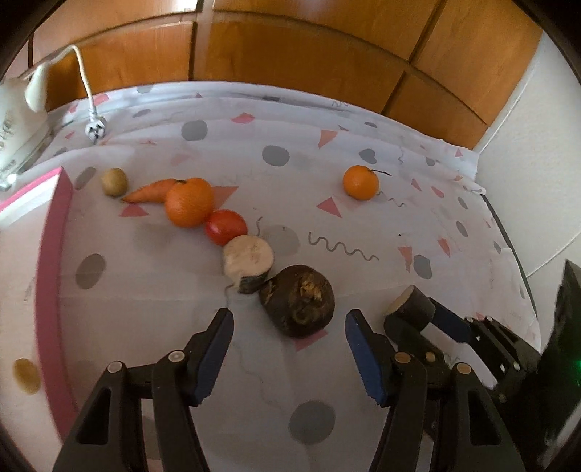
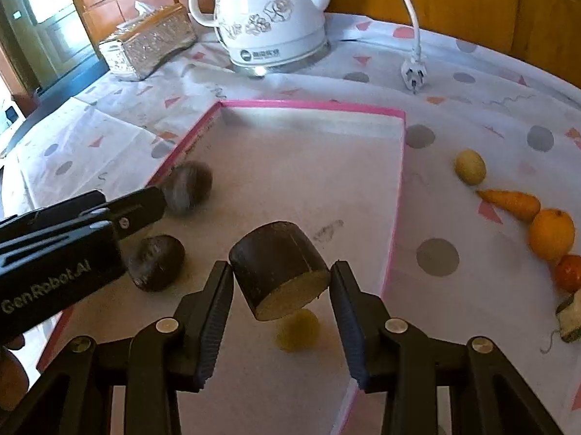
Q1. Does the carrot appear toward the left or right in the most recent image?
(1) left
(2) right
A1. 2

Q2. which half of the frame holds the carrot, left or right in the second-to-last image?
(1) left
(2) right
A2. 1

